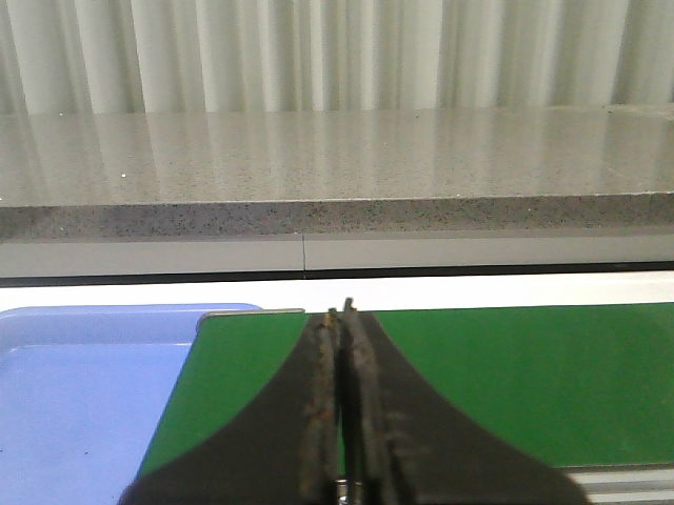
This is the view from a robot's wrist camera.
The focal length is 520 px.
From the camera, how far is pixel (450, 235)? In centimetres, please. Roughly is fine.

57

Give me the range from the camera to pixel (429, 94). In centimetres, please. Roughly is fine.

106

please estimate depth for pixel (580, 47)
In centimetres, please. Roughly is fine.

106

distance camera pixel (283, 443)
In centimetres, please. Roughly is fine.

7

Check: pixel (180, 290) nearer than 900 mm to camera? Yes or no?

Yes.

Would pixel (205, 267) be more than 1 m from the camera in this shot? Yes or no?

No.

